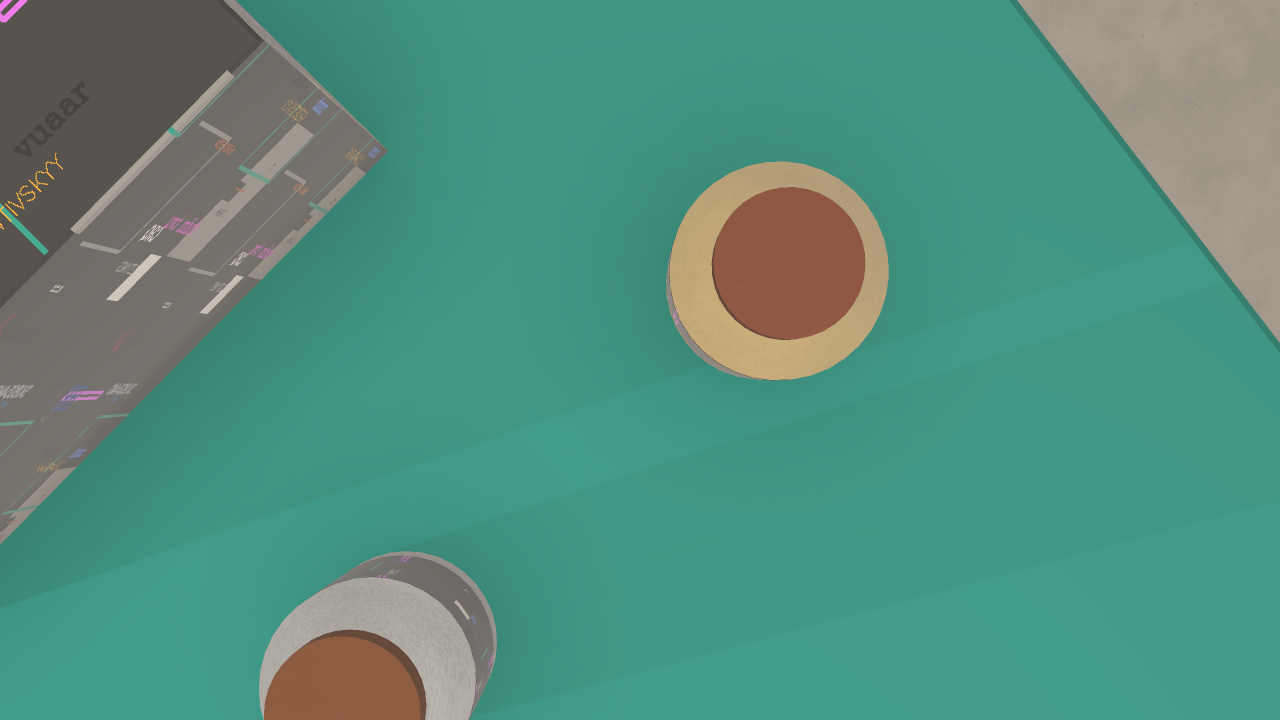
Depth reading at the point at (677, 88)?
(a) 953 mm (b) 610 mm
b
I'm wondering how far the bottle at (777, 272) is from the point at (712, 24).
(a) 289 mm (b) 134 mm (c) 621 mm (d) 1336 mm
b
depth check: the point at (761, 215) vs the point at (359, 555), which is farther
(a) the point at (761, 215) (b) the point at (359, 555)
b
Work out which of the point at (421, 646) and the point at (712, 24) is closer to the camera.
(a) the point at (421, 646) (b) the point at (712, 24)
a
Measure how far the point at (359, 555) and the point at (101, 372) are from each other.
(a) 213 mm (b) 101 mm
b
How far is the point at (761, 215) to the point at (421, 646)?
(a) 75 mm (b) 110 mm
b
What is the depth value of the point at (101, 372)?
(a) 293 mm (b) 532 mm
b
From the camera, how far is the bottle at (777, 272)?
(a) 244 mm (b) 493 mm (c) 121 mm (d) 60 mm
b
